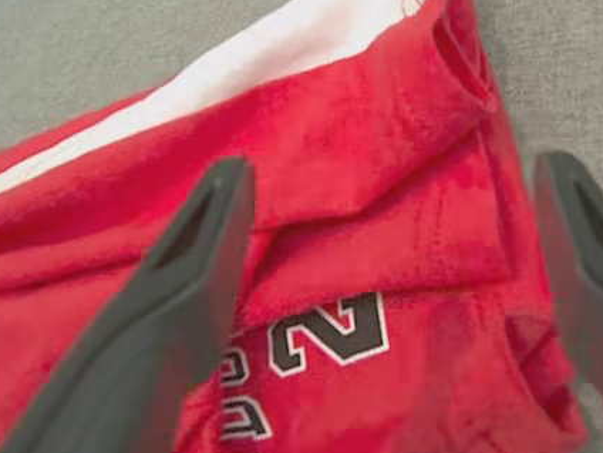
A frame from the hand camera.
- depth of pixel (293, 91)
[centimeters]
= 18.0
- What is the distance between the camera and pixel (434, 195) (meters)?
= 0.158
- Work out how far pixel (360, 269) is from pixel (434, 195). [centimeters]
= 2.4
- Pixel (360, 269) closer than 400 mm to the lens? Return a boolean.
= true
